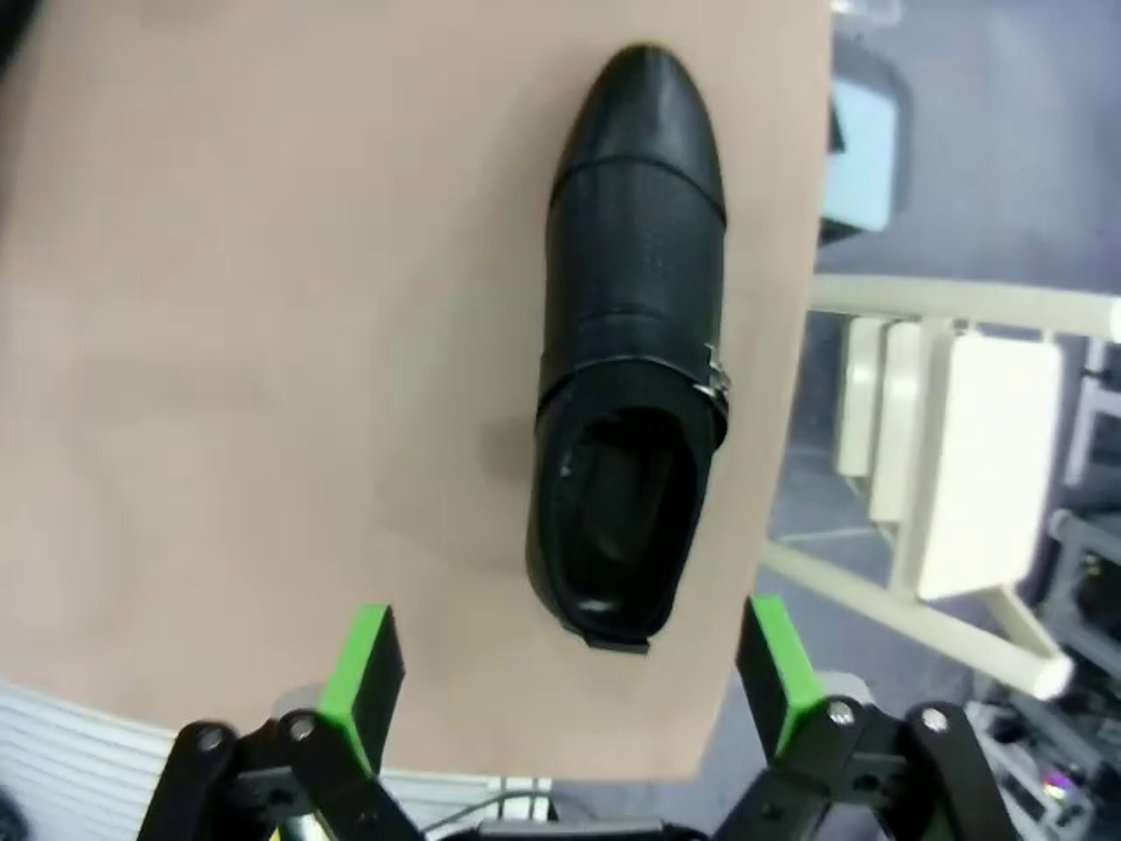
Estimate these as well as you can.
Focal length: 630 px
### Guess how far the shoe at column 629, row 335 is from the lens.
0.232 m

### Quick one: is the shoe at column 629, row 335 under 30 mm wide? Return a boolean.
False

